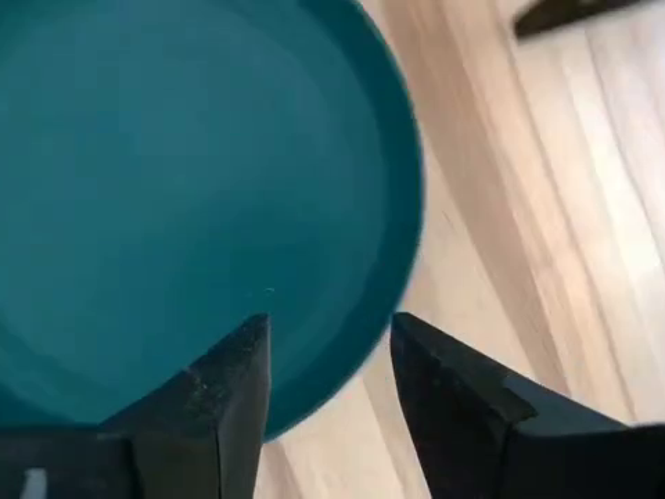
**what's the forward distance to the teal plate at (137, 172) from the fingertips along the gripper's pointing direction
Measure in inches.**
Roughly 3.3 in

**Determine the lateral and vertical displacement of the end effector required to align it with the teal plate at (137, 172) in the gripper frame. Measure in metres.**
Left 0.073 m and up 0.022 m

